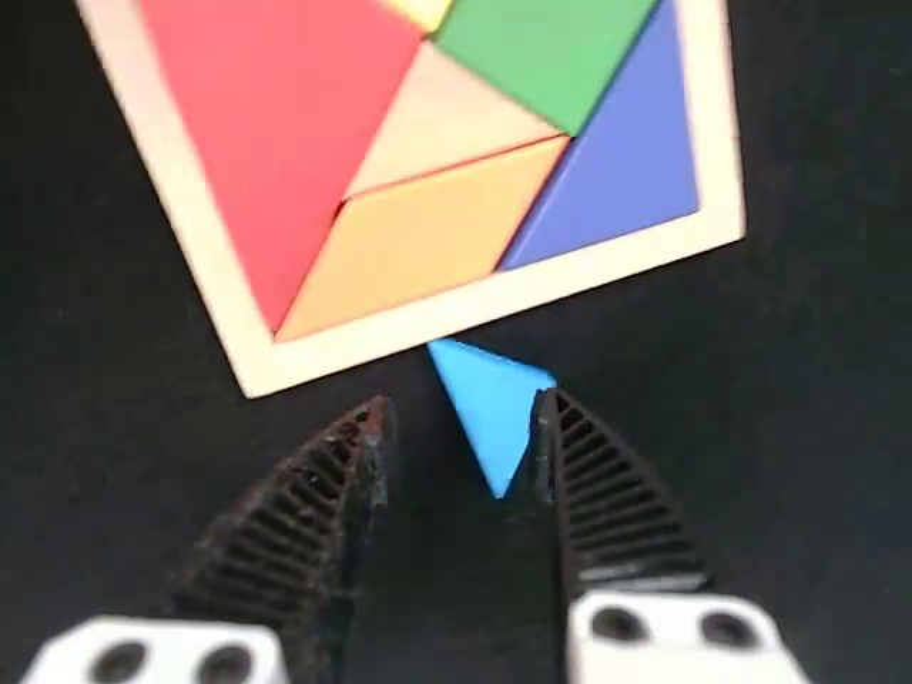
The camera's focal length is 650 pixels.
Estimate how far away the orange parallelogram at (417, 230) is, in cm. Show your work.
Real size ~ 2.6 cm
Endpoints: (402, 181), (437, 292)
Size in the image = sqrt((437 - 402)**2 + (292 - 181)**2) = 116 px
Distance = focal length * real size / size in the image = 650 * 2.6 / 116 = 14.6 cm
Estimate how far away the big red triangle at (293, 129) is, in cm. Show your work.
Real size ~ 4.4 cm
Endpoints: (202, 167), (401, 85)
Size in the image = sqrt((401 - 202)**2 + (167 - 85)**2) = 215 px
Distance = focal length * real size / size in the image = 650 * 4.4 / 215 = 13.3 cm
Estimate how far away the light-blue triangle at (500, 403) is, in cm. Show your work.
Real size ~ 2.6 cm
Endpoints: (461, 422), (554, 379)
Size in the image = sqrt((554 - 461)**2 + (422 - 379)**2) = 102 px
Distance = focal length * real size / size in the image = 650 * 2.6 / 102 = 16.6 cm
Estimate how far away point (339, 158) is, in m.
0.135
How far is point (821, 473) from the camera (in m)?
0.201
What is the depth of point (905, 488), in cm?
21.2
